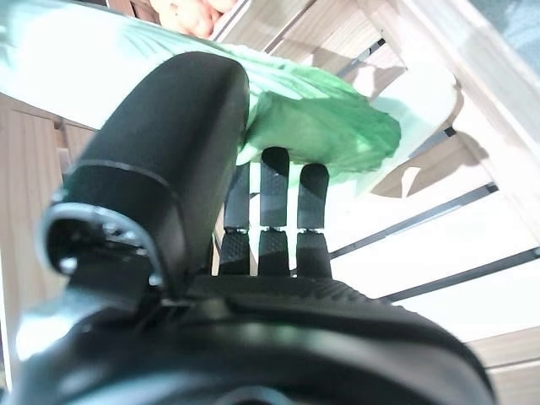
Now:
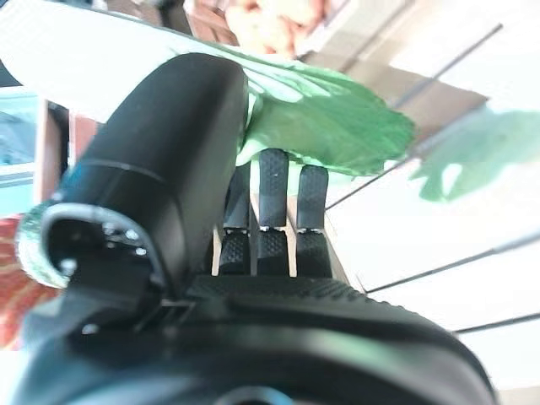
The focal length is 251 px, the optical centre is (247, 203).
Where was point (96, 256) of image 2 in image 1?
on the gripper
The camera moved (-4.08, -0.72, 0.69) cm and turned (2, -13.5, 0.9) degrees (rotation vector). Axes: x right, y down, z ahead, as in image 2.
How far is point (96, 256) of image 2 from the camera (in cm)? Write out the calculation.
Same point in image 1: it moves with the camera, so can't triangulate
Estimated depth ≈ 5.5 cm
